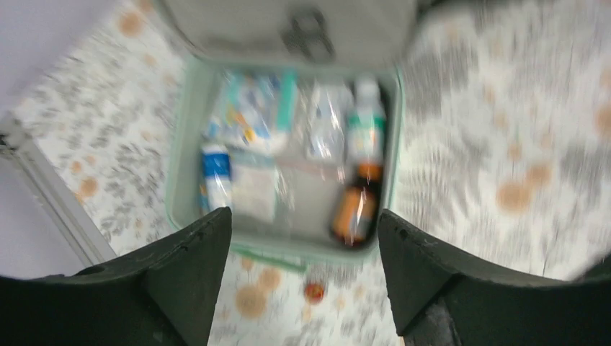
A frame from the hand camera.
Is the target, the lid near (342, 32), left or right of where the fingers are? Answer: Right, I think.
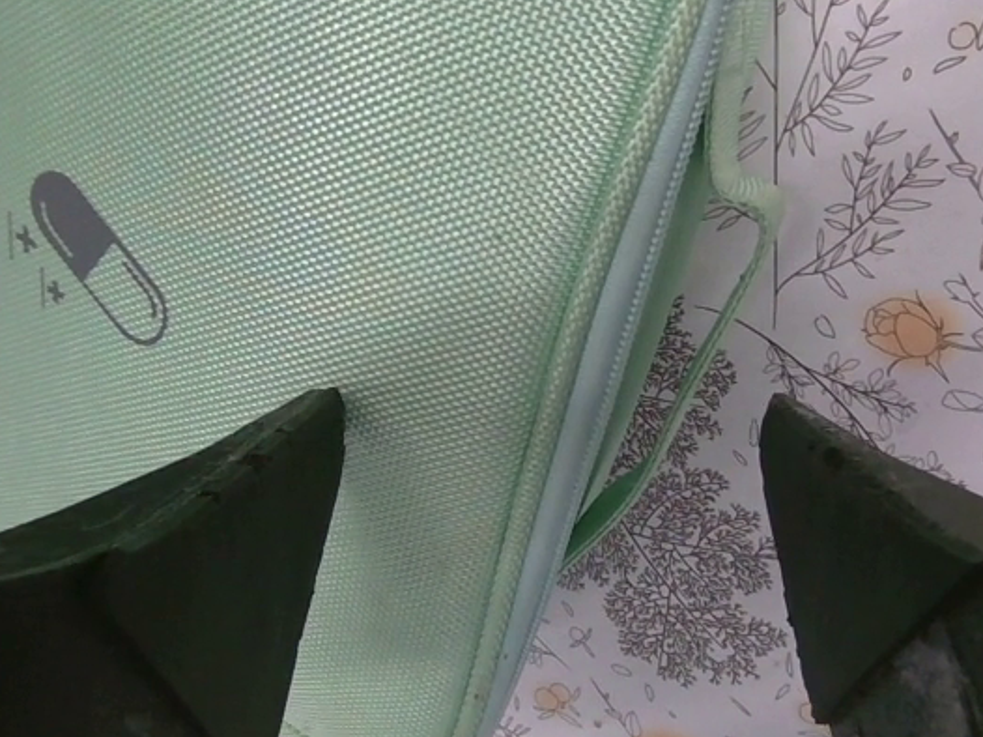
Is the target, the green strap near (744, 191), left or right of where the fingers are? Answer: Right, I think.
